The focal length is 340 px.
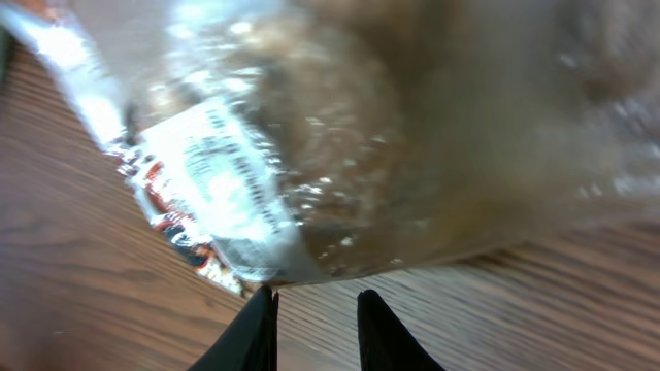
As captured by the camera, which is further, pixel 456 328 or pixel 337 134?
pixel 456 328

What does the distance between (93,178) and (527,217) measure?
174 mm

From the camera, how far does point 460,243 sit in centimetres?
9.5

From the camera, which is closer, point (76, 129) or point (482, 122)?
point (482, 122)

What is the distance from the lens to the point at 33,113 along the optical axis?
0.502 feet

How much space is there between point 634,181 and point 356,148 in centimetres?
6.5

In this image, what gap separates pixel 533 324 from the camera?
3.82 inches

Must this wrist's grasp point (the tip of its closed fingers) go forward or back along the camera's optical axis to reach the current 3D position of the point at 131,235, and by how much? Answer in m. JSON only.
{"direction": "forward", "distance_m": 0.061}

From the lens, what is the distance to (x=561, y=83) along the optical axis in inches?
3.01

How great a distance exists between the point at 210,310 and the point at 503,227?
0.13 metres

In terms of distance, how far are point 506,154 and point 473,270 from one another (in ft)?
0.12

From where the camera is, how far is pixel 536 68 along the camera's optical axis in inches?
3.04

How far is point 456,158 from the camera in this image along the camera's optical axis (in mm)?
88

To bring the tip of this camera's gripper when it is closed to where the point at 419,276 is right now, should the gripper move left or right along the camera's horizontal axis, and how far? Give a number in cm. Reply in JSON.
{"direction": "right", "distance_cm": 2.9}

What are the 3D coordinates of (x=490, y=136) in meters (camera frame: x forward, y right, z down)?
(0.085, 0.042, -0.012)

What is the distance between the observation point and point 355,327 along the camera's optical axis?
123mm

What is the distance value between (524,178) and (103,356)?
25.1 centimetres

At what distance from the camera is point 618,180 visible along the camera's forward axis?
3.08 inches

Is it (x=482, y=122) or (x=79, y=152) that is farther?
(x=79, y=152)

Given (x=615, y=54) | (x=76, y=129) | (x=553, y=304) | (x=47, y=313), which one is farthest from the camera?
(x=47, y=313)

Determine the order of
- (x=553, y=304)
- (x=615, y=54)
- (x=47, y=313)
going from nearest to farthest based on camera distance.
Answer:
(x=615, y=54) → (x=553, y=304) → (x=47, y=313)

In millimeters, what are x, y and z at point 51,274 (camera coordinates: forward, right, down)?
(198, -165, 54)

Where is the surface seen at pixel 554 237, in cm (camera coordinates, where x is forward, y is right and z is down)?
(8.8, 6.0, 1.4)

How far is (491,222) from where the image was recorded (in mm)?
91

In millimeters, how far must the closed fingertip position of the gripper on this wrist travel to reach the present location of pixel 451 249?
39

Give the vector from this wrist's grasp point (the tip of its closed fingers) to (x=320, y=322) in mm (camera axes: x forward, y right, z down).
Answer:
(34, -2, 18)
